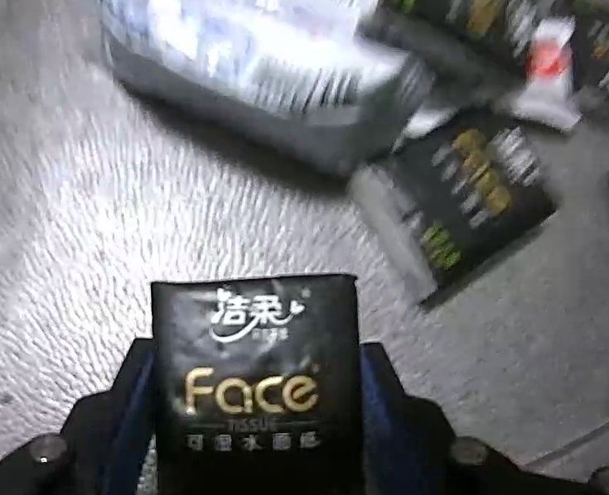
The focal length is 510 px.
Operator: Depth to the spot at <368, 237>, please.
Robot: ~0.173 m
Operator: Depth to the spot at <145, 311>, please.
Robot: ~0.153 m
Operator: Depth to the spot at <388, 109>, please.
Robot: ~0.135 m
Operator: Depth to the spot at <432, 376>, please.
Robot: ~0.164 m
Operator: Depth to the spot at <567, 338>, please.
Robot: ~0.176 m
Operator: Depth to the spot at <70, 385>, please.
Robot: ~0.144 m
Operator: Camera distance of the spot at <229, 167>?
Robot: ~0.171 m
